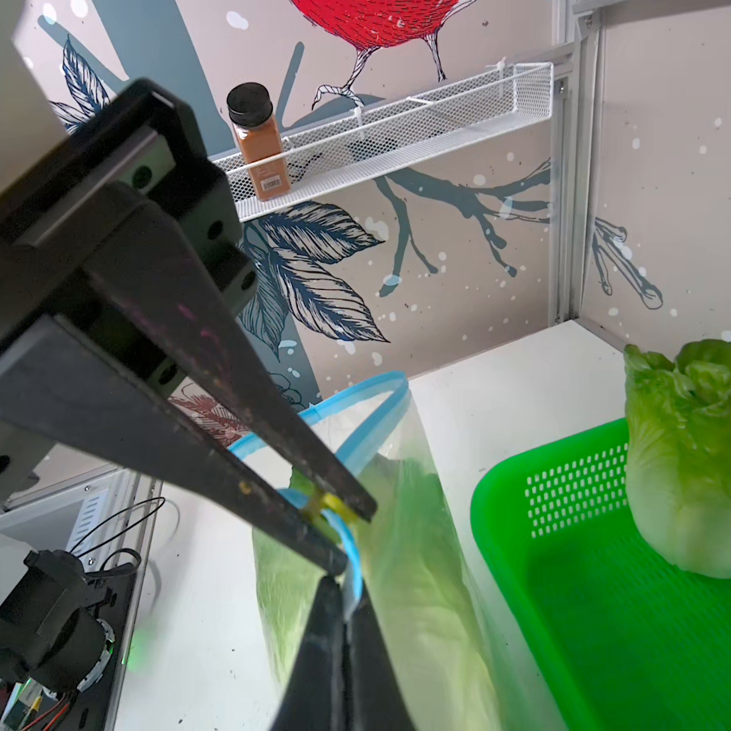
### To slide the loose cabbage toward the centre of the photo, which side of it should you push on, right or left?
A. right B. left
A

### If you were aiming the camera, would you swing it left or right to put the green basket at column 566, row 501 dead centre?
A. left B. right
B

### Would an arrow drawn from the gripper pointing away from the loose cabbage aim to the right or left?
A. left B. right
A

